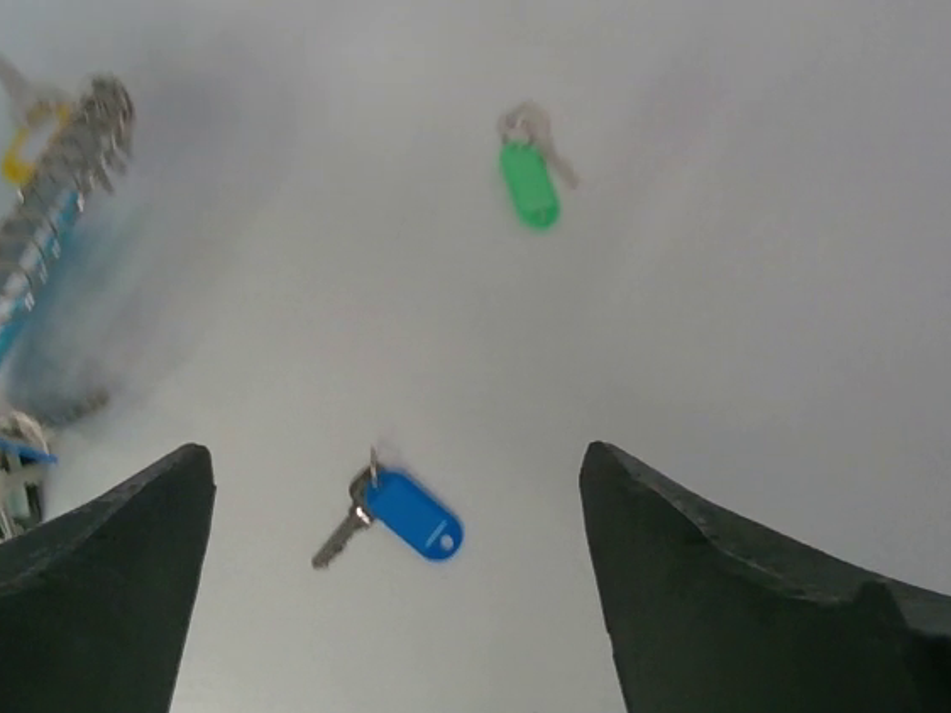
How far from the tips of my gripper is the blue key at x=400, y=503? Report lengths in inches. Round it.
The straight-line distance between the gripper tips and the blue key at x=400, y=503 is 7in.
